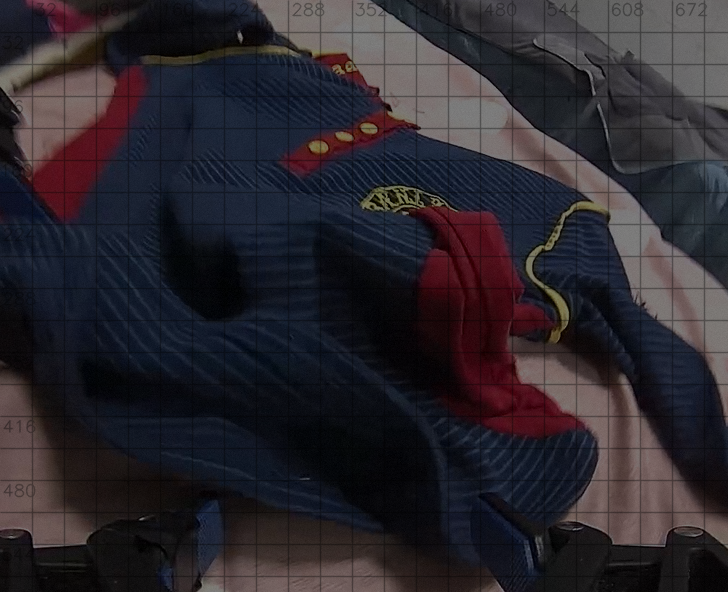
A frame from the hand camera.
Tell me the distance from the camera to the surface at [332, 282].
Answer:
About 7.3 inches.
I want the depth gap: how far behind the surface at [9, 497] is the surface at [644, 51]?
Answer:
About 50.9 inches.
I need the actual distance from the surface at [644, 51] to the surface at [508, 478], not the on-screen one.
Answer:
About 68.7 inches.
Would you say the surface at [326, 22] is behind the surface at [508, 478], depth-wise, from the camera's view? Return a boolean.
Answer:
True
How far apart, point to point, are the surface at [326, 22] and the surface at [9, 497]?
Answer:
About 25.1 inches.
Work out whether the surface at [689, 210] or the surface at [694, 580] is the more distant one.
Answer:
The surface at [689, 210].
